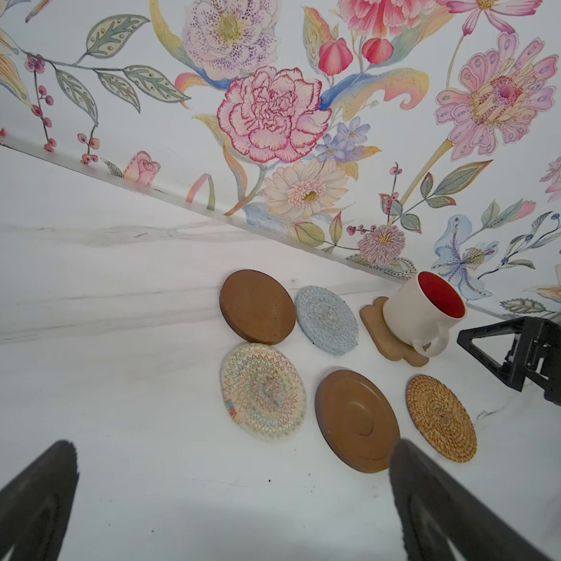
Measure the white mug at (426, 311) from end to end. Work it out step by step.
Physical size ~ 10.9 cm
Opposite edges: (402, 340), (449, 285)
Size in pixels = sqrt((449 - 402)**2 + (340 - 285)**2) = 72 px
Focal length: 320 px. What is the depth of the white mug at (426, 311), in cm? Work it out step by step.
Depth = focal length * physical size / size in pixels = 320 * 10.9 / 72 = 48.4 cm
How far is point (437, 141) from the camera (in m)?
0.48
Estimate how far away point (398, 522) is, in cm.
33.4
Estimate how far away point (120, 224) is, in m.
0.45
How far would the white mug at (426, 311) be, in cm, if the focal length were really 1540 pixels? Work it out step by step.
Depth = focal length * physical size / size in pixels = 1540 * 10.9 / 72 = 233.1 cm
